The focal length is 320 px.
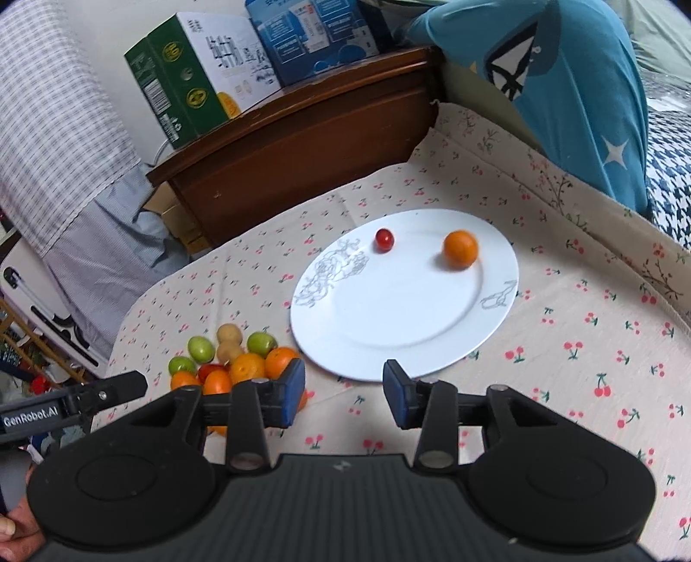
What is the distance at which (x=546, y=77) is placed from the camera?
0.521ft

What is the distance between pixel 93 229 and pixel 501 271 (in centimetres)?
74.9

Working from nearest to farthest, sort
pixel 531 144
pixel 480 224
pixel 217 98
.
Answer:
pixel 531 144, pixel 480 224, pixel 217 98

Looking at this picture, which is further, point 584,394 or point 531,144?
point 531,144

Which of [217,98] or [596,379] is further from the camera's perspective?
[217,98]

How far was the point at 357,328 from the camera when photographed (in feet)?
0.870

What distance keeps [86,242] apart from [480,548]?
79.6 cm

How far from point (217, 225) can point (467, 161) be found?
0.414 metres

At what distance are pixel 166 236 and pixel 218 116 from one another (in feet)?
1.240

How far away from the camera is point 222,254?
18.35 inches

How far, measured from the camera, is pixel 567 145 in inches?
6.94

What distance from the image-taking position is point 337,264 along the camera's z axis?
1.083 ft

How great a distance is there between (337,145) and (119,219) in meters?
0.499

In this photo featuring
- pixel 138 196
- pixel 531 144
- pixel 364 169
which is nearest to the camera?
pixel 531 144

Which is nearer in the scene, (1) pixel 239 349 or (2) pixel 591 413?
(2) pixel 591 413

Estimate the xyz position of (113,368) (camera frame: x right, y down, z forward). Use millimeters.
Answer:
(-331, 115, 372)

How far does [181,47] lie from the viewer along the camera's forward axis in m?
0.311

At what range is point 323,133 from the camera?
43.1 cm

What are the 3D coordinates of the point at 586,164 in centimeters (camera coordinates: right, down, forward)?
(17.5, -9.0, 16.7)

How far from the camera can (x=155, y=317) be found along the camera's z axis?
0.421 m

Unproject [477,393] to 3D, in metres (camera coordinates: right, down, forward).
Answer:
(0.089, 0.067, 0.189)

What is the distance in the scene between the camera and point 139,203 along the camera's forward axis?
2.043 feet

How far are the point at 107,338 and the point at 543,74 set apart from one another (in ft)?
3.016
